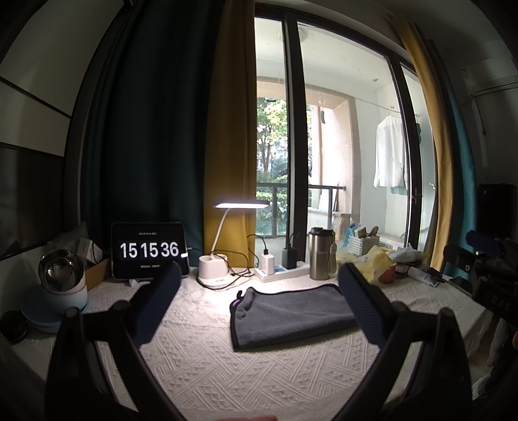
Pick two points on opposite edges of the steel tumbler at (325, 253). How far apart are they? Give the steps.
Physical size ≈ 8.0 cm
Endpoints: (309, 254), (335, 253)
Apparent size = √((335 − 309)² + (254 − 253)²) = 26 px
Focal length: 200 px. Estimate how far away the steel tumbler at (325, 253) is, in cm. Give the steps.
Distance from the camera = focal length × physical size ÷ apparent size = 200 × 8.0 ÷ 26 = 61.5 cm
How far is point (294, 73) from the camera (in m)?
0.748
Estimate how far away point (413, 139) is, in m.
0.917
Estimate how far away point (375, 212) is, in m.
2.090
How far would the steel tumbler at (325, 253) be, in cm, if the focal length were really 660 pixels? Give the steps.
Distance from the camera = focal length × physical size ÷ apparent size = 660 × 8.0 ÷ 26 = 203.1 cm
